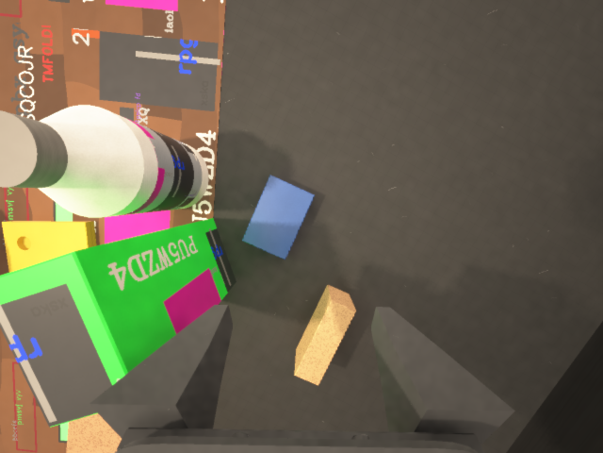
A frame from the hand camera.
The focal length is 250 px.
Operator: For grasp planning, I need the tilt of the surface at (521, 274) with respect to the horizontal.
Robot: approximately 0°
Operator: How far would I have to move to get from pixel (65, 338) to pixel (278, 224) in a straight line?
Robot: approximately 15.2 cm
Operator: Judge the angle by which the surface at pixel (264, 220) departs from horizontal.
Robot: approximately 0°
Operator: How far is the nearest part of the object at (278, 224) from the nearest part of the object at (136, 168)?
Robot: approximately 5.2 cm
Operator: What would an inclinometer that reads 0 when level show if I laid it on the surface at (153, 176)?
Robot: approximately 90°
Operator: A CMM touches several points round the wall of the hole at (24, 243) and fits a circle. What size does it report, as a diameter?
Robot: approximately 1.4 cm
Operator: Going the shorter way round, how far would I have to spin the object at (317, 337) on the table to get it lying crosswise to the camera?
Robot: approximately 66°
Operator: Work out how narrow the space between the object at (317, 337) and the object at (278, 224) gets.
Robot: approximately 4.9 cm
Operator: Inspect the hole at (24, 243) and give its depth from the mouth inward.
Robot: approximately 0.5 cm
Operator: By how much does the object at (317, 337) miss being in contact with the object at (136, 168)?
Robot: approximately 14.7 cm
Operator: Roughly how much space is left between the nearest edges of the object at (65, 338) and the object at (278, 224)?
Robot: approximately 2.3 cm
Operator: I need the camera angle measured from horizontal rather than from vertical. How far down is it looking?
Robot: approximately 83°
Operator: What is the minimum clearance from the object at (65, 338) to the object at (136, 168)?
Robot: approximately 1.7 cm
